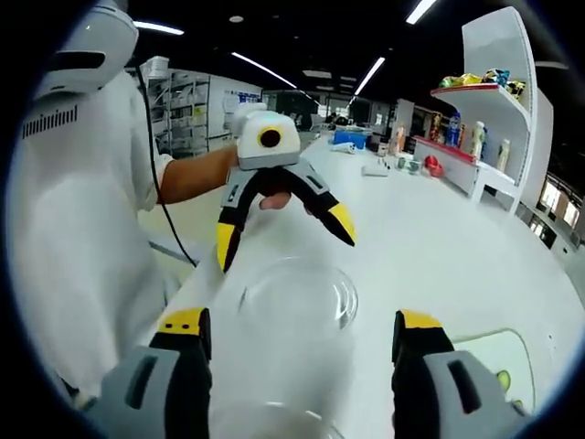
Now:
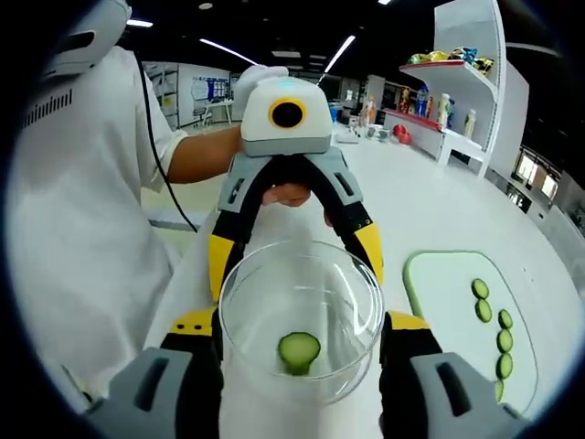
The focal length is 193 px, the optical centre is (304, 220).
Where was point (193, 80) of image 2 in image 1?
[224, 93]
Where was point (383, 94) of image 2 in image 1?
[412, 119]
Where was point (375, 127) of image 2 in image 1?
[405, 157]
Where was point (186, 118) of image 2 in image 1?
[215, 130]
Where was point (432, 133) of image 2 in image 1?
[465, 165]
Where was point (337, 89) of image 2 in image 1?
[367, 112]
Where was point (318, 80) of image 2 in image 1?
[348, 102]
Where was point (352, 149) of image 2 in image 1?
[379, 182]
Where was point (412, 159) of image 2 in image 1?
[445, 197]
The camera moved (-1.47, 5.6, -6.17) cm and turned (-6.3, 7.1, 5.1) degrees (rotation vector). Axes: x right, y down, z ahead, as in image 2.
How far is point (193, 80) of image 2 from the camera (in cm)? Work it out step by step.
In image 1: (224, 93)
Lens distortion: too large to triangulate
Estimated depth: about 389.3 cm
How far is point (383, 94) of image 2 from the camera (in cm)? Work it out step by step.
In image 1: (412, 119)
Lens distortion: too large to triangulate
Estimated depth: about 525.9 cm
